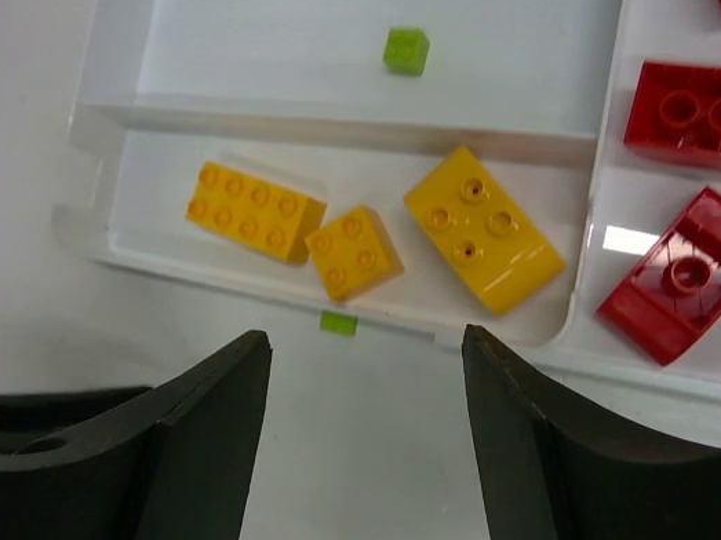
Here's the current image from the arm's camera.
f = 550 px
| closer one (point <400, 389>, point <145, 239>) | Point <400, 389> |
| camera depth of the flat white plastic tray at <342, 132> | 25 centimetres |
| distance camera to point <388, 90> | 26 centimetres |
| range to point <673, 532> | 5 centimetres |
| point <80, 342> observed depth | 32 centimetres |
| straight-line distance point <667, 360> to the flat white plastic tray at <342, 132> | 16 centimetres |
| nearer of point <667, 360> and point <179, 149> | Point <667, 360> |
